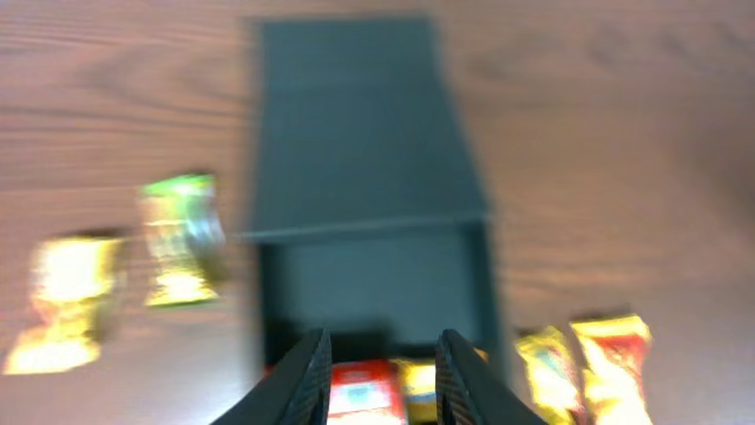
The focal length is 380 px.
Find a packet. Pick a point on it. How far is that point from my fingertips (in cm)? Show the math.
Where the fingertips would meet: pixel (376, 348), depth ≈ 9.5 cm
Packet: pixel (77, 272), depth ≈ 32.4 cm
Ahead = object depth - fingertip depth = 32.4 - 9.5 = 22.9 cm
Right of the fingertips ≈ -25.8 cm
Down from the fingertips ≈ 1.7 cm
Total distance = √(ahead² + right² + down²) = √(22.9² + (-25.8)² + 1.7²) = 34.5 cm
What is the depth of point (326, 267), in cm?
36.8
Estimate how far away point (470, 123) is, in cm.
40.6
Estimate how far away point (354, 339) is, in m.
0.360
